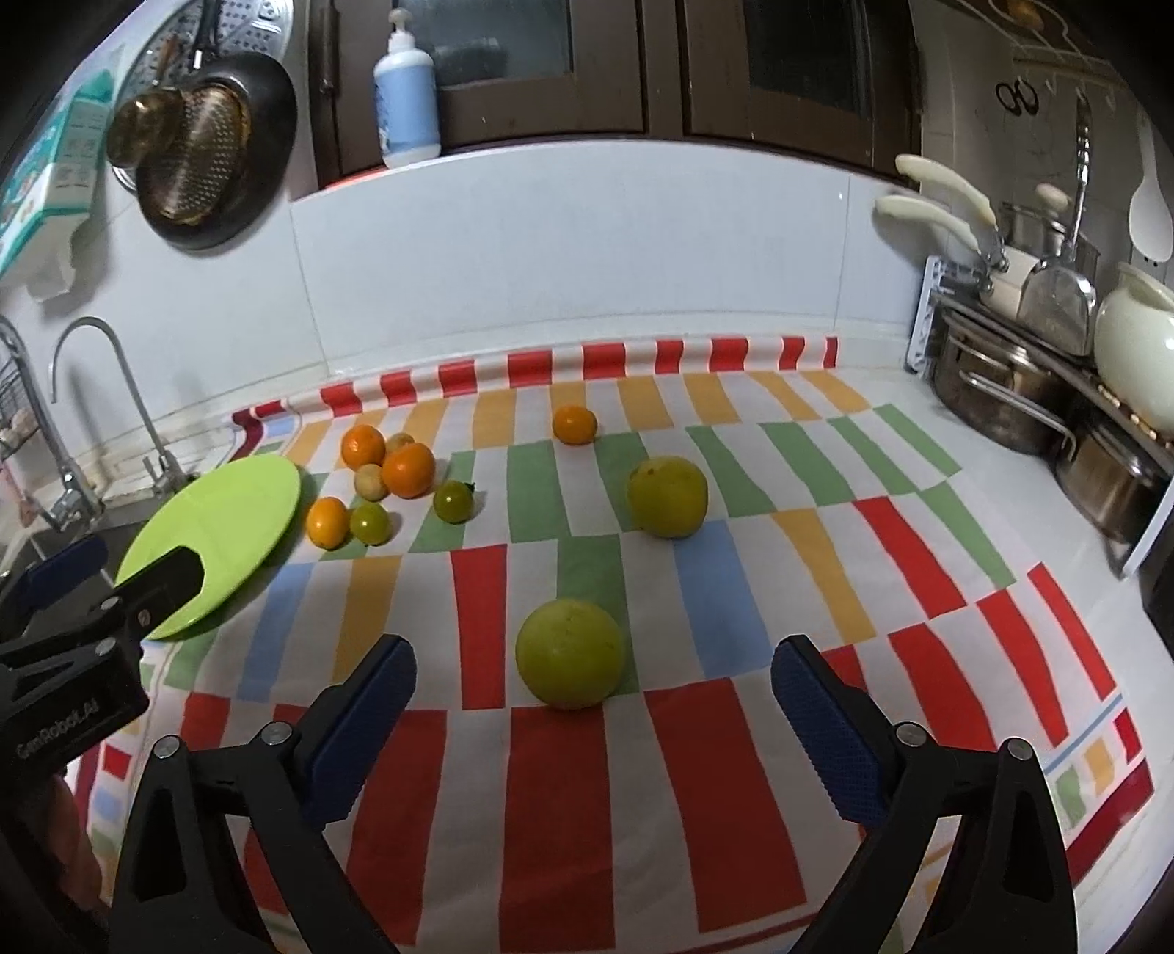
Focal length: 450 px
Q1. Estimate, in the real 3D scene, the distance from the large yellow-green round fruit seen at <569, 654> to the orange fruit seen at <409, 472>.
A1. 0.196 metres

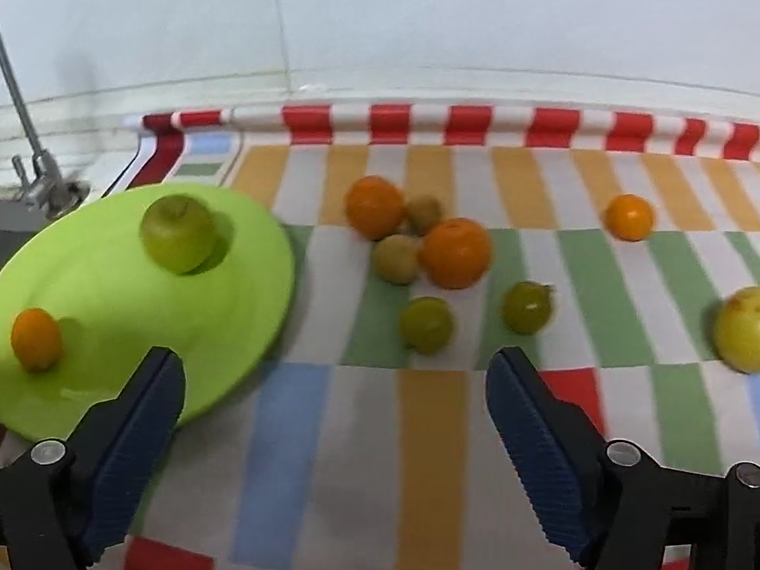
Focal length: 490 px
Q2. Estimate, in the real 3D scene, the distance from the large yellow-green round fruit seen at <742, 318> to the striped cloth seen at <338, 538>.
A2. 0.230 metres

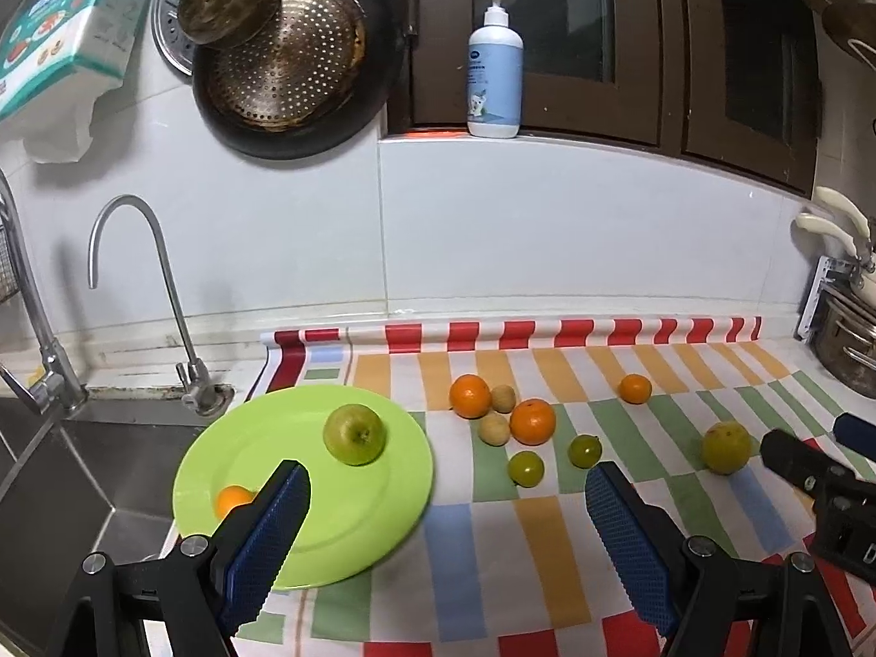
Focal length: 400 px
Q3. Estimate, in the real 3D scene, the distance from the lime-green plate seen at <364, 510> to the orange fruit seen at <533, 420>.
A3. 0.159 metres

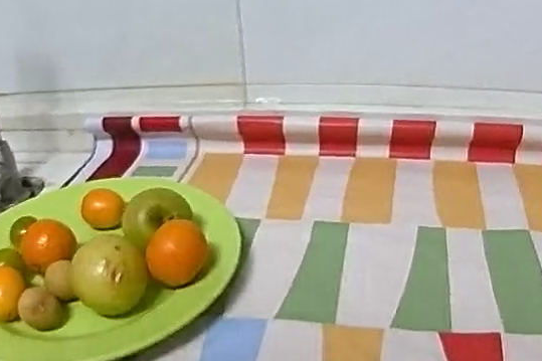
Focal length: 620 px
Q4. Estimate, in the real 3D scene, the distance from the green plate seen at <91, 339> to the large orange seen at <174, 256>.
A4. 0.072 metres

